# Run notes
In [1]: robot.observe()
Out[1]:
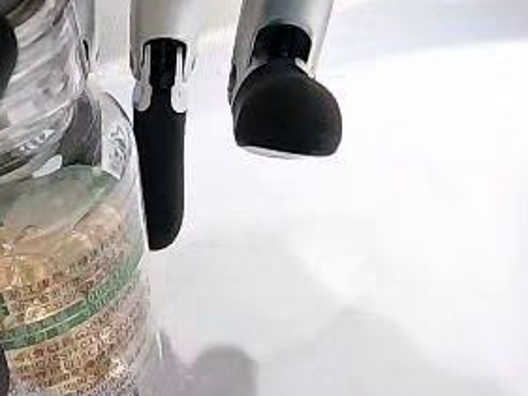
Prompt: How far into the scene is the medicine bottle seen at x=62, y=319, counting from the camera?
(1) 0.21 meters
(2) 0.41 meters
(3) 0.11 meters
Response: 3

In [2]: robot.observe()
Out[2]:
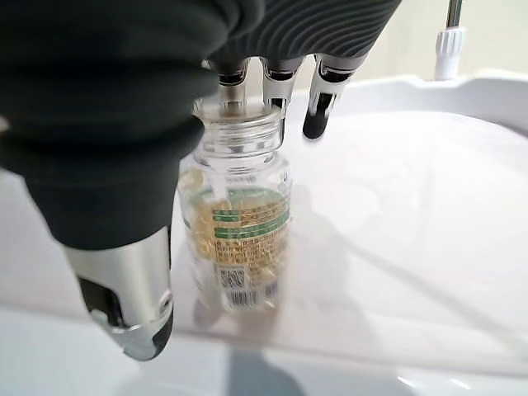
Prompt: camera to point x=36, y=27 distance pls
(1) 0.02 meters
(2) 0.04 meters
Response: 2

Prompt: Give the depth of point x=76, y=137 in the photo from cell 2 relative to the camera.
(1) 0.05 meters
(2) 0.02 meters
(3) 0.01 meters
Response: 1

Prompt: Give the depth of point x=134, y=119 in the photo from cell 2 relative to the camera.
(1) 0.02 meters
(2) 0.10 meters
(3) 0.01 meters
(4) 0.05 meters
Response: 4

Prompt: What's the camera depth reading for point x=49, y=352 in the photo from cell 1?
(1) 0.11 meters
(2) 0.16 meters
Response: 1

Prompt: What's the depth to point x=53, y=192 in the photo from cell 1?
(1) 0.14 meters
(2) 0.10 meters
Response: 2

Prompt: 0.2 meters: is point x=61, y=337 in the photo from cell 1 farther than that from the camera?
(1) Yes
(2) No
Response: 2

